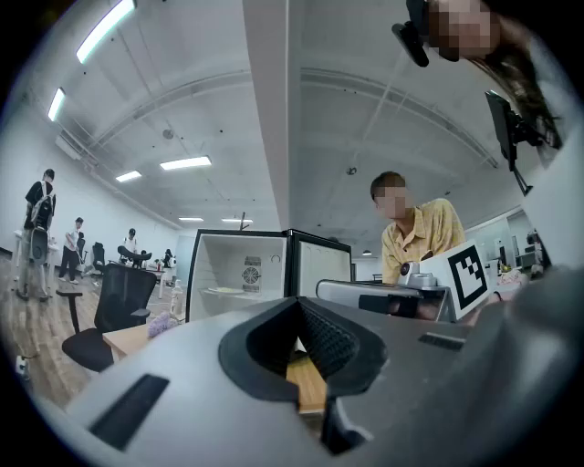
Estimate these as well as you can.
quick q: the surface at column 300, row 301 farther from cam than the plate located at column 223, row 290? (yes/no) No.
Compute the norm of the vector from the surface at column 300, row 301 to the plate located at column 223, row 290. 53.5 centimetres.
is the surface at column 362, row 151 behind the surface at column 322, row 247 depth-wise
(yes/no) Yes.
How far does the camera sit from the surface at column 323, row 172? 316.8 centimetres.
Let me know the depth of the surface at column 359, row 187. 350.5 centimetres.
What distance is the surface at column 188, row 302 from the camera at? 43.6 centimetres.
